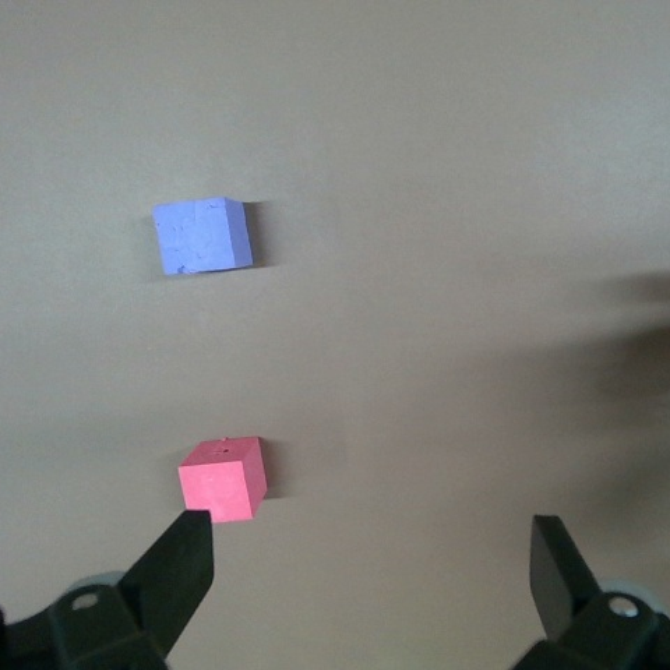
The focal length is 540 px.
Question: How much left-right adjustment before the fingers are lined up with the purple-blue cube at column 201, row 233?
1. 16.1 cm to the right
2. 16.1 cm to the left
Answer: 2

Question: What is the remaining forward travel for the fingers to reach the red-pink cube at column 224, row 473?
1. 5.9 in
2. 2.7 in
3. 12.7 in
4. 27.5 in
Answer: 3

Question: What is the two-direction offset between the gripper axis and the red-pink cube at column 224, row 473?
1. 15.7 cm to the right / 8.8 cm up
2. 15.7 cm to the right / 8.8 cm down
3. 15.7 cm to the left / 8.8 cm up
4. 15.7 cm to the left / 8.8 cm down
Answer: 4

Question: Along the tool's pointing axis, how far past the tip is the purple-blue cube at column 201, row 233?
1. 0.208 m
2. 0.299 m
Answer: 2

